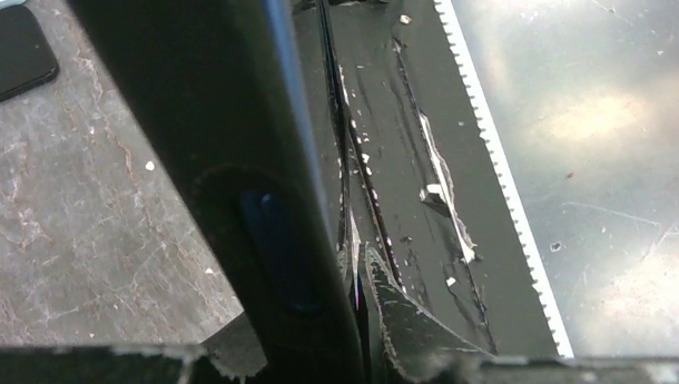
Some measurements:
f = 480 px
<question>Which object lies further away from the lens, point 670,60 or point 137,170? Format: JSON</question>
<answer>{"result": "point 670,60"}</answer>
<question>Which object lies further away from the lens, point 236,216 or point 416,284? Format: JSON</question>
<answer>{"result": "point 416,284"}</answer>
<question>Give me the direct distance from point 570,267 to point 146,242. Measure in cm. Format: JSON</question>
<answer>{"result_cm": 36.0}</answer>
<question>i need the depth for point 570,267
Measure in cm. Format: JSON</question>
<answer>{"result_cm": 42.2}</answer>
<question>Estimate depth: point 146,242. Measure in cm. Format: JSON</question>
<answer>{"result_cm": 37.8}</answer>
